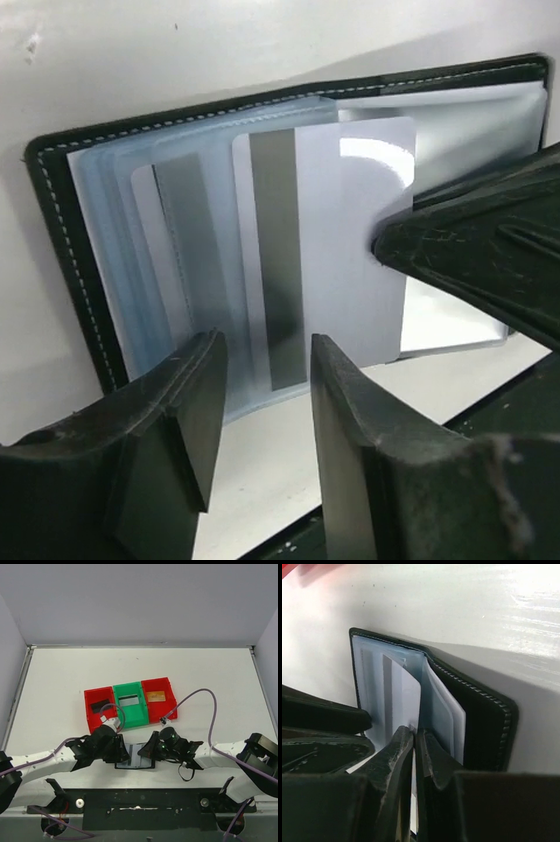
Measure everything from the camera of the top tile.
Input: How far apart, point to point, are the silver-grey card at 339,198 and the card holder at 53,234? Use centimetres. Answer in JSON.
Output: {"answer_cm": 8.0}
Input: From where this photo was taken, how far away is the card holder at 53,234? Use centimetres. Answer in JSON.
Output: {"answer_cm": 12.7}
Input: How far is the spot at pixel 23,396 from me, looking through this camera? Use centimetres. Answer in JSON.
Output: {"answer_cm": 13.9}
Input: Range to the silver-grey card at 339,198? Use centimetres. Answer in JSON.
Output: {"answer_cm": 15.3}
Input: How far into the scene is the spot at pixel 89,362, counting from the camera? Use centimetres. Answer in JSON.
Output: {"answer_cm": 14.6}
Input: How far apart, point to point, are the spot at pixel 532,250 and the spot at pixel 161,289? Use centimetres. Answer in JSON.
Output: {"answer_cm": 10.3}
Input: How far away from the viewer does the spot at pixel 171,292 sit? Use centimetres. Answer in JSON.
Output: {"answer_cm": 14.4}
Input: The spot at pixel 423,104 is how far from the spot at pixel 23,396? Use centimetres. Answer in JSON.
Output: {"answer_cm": 14.7}
